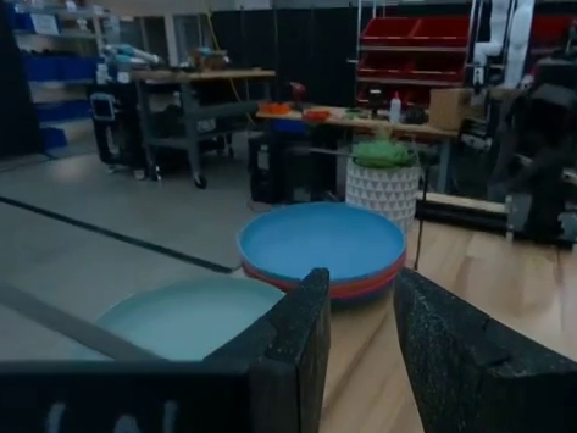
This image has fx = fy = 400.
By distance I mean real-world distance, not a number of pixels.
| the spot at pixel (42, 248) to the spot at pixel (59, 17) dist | 3.55 meters |
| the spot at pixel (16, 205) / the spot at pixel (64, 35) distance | 2.51 meters |
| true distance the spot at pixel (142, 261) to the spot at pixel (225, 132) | 1.98 meters |
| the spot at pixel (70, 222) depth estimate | 3.24 meters |
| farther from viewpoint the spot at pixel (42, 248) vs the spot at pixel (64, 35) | the spot at pixel (64, 35) |
